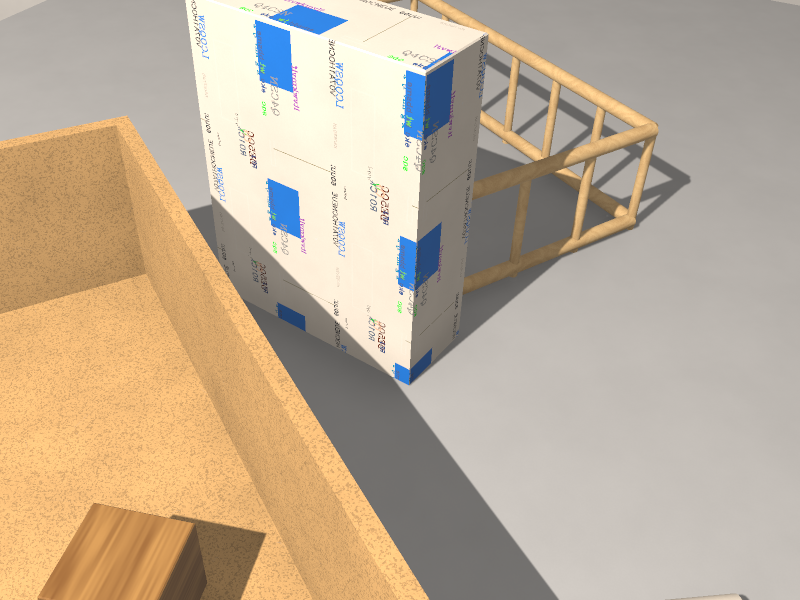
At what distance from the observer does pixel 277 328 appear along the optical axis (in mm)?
570

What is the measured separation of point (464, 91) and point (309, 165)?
0.098m

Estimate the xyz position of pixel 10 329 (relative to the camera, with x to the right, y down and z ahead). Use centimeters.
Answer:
(-25.3, 1.9, 55.7)

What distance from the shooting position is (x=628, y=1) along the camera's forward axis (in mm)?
1049

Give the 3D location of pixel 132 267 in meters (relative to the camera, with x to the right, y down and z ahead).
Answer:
(-0.187, -0.023, 0.597)

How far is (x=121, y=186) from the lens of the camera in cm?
55.7

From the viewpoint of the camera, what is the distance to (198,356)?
0.508 m

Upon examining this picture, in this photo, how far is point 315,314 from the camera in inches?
21.70

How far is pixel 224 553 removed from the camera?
17.09 inches

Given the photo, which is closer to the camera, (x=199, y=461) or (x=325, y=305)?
(x=199, y=461)

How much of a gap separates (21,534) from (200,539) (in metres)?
0.091

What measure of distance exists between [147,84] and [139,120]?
7.3 centimetres

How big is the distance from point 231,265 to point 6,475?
0.628 feet

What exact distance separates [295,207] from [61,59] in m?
0.502

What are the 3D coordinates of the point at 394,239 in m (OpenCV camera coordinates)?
(-0.003, -0.033, 0.471)

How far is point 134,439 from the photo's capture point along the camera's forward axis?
1.606ft

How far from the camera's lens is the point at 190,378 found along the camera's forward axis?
0.528m

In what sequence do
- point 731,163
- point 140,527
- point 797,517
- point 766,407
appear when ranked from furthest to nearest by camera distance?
1. point 731,163
2. point 766,407
3. point 797,517
4. point 140,527

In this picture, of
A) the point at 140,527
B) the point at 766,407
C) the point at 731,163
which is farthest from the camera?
the point at 731,163

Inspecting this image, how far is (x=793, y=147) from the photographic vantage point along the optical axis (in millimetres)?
782

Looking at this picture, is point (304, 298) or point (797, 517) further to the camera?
point (304, 298)

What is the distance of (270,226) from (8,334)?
0.613 ft
